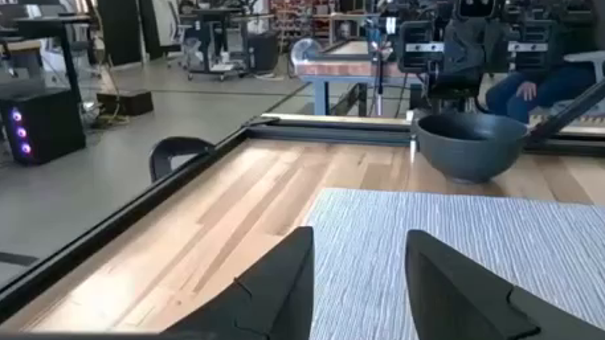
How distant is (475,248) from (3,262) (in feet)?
8.17

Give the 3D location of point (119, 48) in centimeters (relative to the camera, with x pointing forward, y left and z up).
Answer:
(472.7, 194.9, 130.3)

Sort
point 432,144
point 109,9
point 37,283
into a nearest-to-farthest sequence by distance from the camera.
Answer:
point 37,283 → point 432,144 → point 109,9

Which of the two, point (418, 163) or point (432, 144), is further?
point (418, 163)

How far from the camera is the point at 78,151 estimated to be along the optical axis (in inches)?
149.74

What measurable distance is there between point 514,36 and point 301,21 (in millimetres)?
4932

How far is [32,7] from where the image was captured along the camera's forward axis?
3.68 meters

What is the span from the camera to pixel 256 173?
0.67 metres

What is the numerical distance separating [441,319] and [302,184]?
545 mm

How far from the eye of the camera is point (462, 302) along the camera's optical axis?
0.232 ft

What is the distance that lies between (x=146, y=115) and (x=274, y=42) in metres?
1.75

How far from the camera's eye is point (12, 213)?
2749 mm

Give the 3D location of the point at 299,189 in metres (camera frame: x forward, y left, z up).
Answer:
(0.610, 0.003, -0.028)

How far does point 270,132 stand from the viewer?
844 mm

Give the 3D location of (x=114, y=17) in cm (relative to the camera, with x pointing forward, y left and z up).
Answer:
(458.2, 194.2, 157.9)

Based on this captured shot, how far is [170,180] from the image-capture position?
62.2 centimetres

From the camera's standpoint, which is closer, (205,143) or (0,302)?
(0,302)

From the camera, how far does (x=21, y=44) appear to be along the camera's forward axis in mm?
3130

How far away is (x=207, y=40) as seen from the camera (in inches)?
210.14

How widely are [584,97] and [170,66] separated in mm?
5692

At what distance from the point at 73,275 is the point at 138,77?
561.5cm

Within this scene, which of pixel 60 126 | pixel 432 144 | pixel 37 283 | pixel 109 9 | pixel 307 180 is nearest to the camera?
pixel 37 283

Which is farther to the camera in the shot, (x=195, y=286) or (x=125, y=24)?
(x=125, y=24)
